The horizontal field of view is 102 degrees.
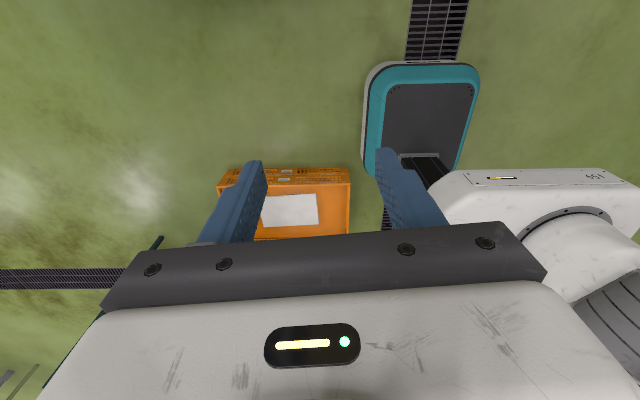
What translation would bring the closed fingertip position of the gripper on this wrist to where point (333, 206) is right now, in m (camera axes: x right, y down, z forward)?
(0.079, 0.057, 1.355)

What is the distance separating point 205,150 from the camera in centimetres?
145.0

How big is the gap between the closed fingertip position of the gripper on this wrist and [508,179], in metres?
0.43

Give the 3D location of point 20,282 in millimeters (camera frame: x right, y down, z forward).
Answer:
(-2393, 659, 2093)

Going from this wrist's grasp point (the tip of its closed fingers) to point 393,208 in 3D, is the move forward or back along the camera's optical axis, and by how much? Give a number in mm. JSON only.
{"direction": "back", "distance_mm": 42}

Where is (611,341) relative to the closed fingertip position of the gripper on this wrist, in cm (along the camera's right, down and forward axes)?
(36.2, 19.5, 16.2)

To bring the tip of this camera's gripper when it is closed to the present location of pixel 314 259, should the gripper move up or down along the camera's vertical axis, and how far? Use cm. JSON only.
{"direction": "down", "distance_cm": 3.6}

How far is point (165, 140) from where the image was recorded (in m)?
1.42

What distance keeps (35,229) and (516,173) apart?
2.65m

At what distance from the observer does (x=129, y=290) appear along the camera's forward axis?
0.07 meters

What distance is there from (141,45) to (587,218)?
1609mm

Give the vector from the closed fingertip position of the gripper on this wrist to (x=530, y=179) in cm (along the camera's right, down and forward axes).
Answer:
(35.6, -1.5, 28.0)

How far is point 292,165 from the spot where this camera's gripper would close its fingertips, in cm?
135.5

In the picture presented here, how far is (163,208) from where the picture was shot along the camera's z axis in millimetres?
1674

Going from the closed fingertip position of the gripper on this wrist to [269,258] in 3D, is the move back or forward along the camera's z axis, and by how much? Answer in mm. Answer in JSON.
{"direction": "back", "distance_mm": 89}

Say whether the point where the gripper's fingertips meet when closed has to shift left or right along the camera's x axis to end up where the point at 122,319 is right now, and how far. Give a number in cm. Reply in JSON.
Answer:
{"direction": "left", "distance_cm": 4.6}

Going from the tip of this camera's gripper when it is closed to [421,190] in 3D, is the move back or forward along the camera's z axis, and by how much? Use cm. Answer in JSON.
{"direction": "back", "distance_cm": 4.8}

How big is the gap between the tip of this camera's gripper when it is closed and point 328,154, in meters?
1.32

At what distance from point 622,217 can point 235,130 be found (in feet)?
4.60

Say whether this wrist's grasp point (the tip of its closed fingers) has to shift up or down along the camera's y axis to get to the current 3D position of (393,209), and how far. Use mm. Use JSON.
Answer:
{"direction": "down", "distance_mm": 24}
